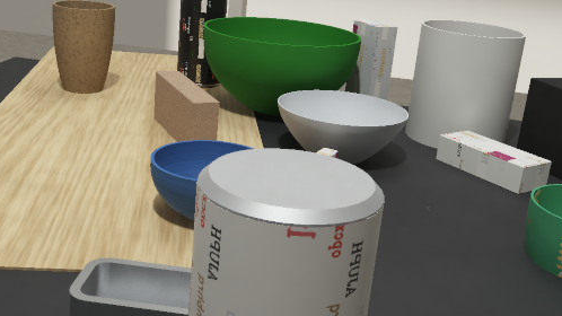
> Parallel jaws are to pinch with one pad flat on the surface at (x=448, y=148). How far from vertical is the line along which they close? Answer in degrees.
90°
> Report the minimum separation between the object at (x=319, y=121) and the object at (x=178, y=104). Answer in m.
0.056 metres
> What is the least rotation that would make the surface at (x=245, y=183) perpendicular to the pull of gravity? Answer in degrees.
0°
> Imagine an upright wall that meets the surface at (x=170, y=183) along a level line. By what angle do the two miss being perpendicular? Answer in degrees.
84°
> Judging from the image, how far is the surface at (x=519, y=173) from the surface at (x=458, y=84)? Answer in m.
0.118 metres
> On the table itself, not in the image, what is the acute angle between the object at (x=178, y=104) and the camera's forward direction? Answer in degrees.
27°
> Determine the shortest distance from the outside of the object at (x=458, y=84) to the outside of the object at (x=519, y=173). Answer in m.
0.005 metres
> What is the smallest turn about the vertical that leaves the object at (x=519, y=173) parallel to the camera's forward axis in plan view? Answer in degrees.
38°
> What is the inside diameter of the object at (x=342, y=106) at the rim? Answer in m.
0.115 metres
